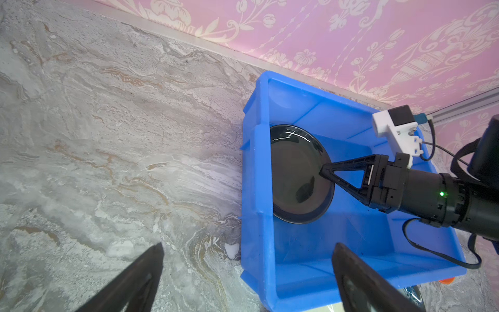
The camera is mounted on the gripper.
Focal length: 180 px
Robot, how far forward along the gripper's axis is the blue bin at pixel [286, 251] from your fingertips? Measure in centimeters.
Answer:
11.1 centimeters
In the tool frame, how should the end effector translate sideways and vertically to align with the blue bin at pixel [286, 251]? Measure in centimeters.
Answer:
6.1 centimeters to the right; 15.3 centimeters down
